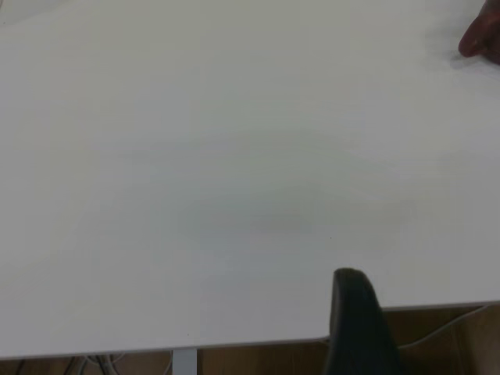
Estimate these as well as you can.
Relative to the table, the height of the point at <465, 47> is 30 mm.
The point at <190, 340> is 0 mm above the table.
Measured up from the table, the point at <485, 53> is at 15 mm.
